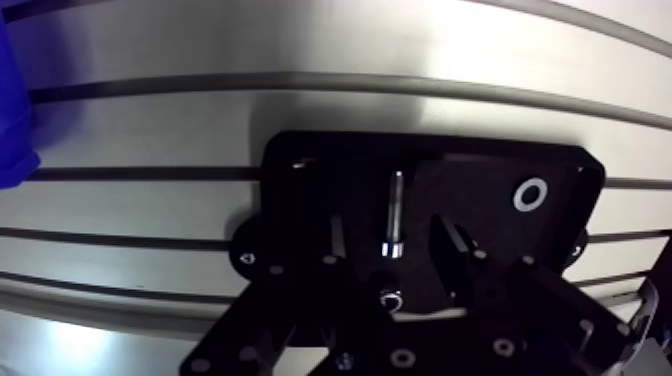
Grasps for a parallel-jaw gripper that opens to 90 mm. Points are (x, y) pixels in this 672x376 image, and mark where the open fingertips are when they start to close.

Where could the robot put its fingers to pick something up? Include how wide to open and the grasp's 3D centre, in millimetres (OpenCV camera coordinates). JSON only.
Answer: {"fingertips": [[482, 175], [502, 125]], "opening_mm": 30, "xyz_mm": [89, -22, 186]}

